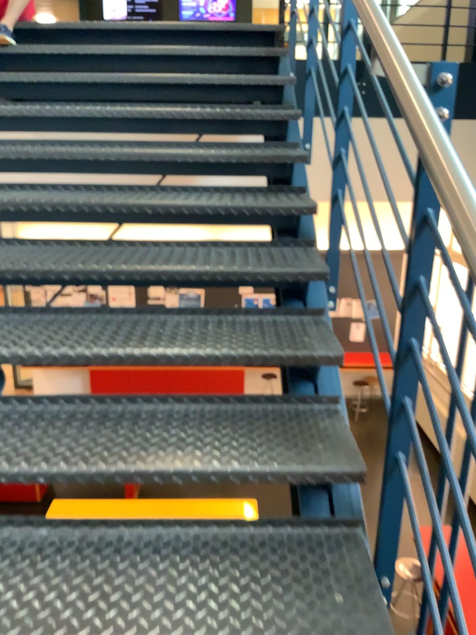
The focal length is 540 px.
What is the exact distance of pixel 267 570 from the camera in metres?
1.15

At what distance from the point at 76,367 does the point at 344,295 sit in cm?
83

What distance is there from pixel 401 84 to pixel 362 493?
3.08ft

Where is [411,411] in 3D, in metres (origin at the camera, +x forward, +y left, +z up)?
(1.11, -0.36, -0.21)

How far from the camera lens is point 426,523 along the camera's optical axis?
3.41 ft

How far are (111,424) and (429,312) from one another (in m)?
0.84

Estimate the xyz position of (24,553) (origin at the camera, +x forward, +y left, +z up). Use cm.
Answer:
(120, 48, -54)

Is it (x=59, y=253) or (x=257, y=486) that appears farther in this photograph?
(x=59, y=253)

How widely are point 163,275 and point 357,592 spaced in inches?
41.7

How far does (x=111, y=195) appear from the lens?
2152 millimetres

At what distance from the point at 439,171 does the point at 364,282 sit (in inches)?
36.1

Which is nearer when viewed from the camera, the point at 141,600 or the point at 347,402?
the point at 141,600

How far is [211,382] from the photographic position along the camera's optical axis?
5.36 feet

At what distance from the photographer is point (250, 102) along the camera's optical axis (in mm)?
2746

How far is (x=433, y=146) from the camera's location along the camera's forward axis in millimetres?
676

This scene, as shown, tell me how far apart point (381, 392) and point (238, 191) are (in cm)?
120

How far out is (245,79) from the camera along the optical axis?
115 inches

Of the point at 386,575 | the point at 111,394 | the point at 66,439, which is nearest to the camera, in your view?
the point at 386,575

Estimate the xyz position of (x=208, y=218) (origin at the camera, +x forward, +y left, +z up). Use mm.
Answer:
(2066, 111, 355)

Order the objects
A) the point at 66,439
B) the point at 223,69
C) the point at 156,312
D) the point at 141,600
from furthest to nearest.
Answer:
the point at 223,69 → the point at 156,312 → the point at 66,439 → the point at 141,600

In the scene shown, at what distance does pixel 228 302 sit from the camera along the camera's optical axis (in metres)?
1.80

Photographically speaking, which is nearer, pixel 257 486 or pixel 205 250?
pixel 257 486

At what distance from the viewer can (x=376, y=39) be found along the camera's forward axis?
0.89 m
